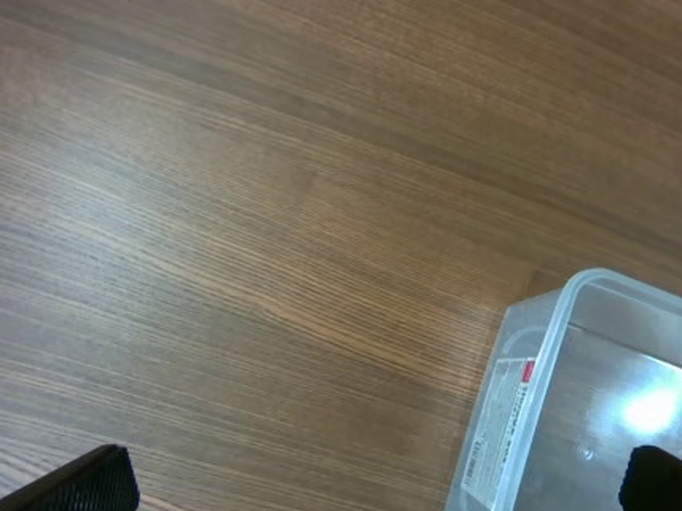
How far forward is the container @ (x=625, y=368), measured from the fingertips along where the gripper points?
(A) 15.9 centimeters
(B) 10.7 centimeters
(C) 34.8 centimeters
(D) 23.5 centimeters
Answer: D
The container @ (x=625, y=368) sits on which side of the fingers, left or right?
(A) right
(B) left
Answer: A
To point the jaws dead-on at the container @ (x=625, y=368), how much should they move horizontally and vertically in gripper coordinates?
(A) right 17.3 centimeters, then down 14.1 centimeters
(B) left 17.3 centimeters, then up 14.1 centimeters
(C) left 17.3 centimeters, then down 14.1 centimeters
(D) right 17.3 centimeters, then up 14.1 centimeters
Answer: A
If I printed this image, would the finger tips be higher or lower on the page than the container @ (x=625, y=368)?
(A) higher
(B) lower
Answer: B
